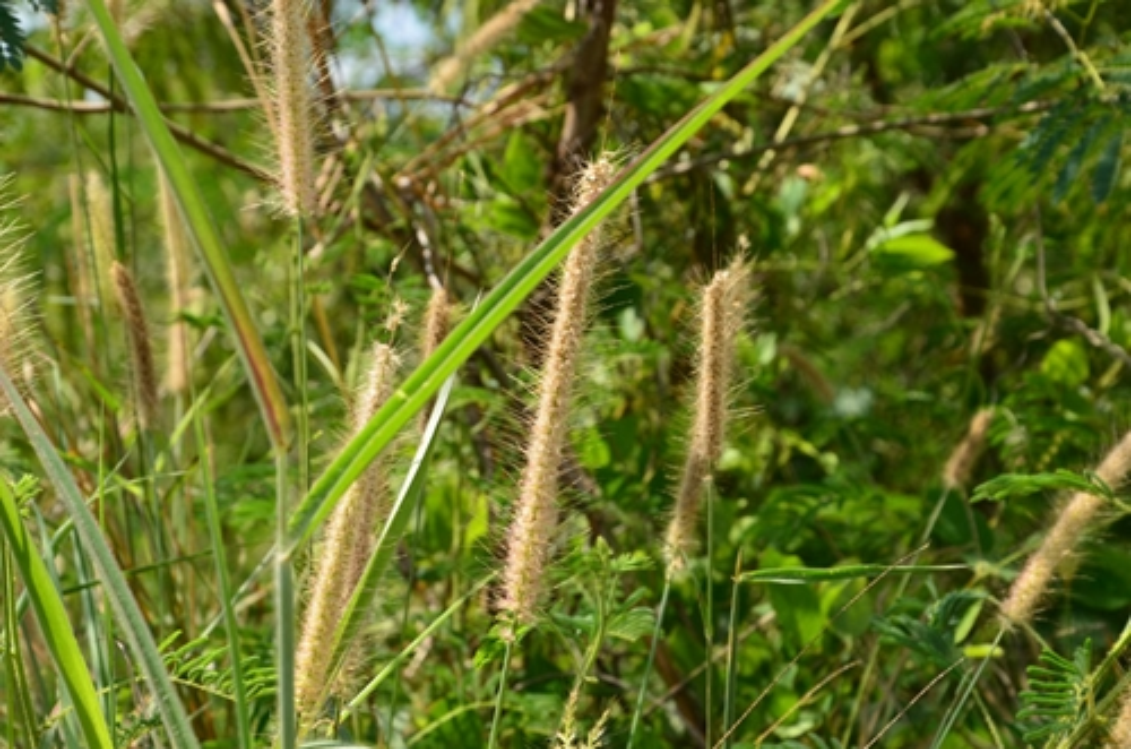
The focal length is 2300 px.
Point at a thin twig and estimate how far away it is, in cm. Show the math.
Position in the image: (851, 134)
Edge pixels: (648, 179), (1055, 102)
Size in the image = √((1055 − 648)² + (179 − 102)²) = 414 px
Physical size ≈ 20.9 cm
Distance = focal length × physical size ÷ size in the image = 2300 × 20.9 ÷ 414 = 116.1 cm
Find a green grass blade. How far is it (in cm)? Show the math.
Position in the image: (390, 535)
Edge pixels: (331, 675), (453, 376)
Size in the image = √((453 − 331)² + (675 − 376)²) = 323 px
Physical size ≈ 9.6 cm
Distance = focal length × physical size ÷ size in the image = 2300 × 9.6 ÷ 323 = 68.4 cm
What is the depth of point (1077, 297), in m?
1.38
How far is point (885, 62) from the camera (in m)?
1.51
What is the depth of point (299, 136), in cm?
71.7
